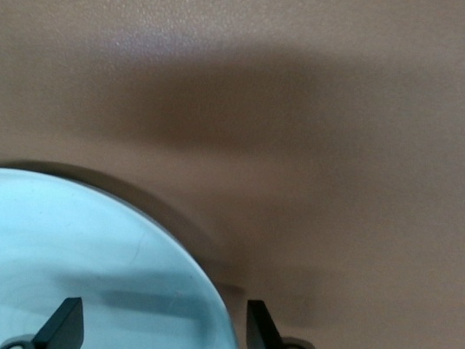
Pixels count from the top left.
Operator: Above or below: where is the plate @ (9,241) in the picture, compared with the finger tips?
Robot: above
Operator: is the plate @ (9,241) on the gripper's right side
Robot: no
